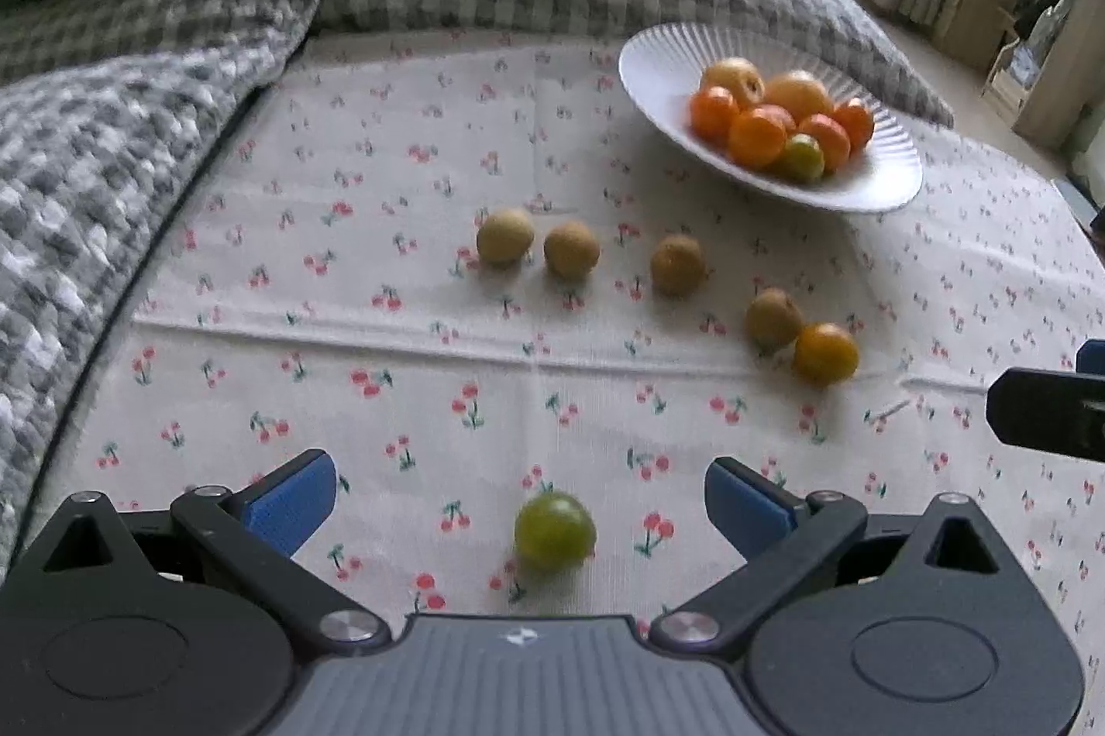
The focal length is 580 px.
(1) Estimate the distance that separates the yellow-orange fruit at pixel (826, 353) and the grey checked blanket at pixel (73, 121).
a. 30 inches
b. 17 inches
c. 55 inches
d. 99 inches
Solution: b
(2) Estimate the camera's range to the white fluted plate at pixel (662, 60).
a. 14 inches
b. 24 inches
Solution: a
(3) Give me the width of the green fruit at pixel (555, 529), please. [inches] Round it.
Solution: 1 inch
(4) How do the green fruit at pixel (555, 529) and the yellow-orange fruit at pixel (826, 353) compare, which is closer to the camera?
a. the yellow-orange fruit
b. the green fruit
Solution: b
